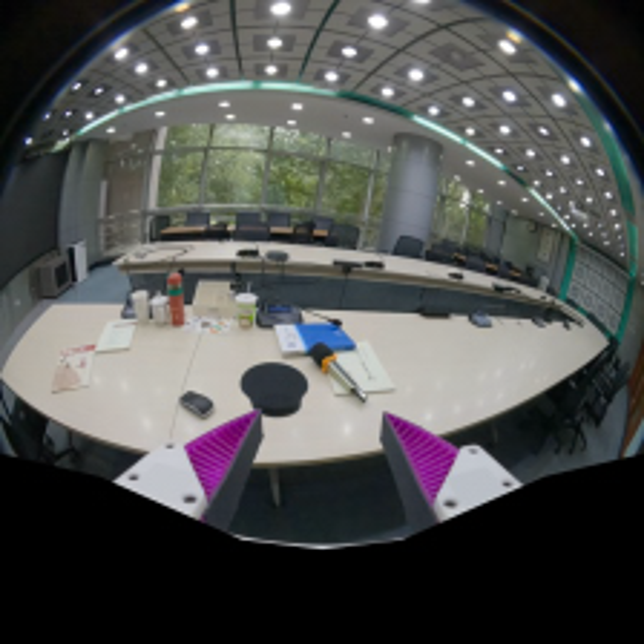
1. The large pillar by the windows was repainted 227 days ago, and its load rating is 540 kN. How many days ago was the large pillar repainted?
227 days ago.
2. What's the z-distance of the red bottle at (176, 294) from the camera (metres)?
0.91 meters
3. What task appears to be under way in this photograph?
Possibly picking up or tidying tabletop items.
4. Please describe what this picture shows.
A wide-angle view shows a two-fingered gripper in front of a pale curved table holding papers, containers, a microphone and other items, in a large meeting room with tall windows.
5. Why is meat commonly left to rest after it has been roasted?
Resting helps the meat retain its juices when it is carved.
